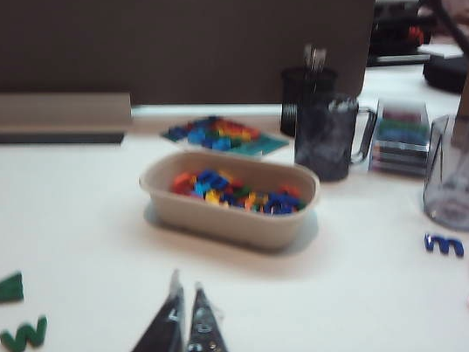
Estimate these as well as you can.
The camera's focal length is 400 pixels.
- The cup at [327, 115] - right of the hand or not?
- yes
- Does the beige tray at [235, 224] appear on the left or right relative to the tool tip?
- right
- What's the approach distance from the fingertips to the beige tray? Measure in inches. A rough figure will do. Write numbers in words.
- nine inches
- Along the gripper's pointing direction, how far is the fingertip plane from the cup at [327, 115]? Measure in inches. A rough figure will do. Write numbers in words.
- fourteen inches
